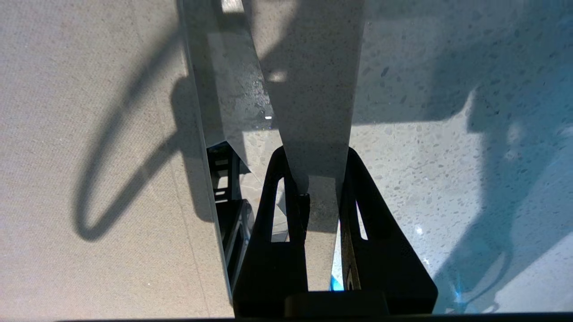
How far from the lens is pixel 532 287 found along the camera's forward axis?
0.284m

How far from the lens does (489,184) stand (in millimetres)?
185

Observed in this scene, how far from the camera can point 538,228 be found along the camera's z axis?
0.222 meters

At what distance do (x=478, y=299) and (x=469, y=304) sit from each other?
0.42 inches

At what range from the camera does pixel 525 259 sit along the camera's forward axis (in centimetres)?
25.1

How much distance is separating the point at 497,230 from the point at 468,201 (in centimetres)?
5.3

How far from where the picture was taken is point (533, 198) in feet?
0.647

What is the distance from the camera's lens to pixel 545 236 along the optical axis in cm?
23.0

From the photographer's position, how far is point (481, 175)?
17.9 centimetres

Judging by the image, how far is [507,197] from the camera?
196mm

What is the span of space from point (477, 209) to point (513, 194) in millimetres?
24

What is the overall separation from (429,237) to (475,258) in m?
0.067

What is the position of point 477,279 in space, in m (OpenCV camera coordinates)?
(0.180, 0.112, 0.270)

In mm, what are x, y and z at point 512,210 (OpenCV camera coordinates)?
(161, 35, 205)

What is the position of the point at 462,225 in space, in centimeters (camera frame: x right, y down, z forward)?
(13.1, 4.8, 21.4)

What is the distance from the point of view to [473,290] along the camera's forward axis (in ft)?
0.935
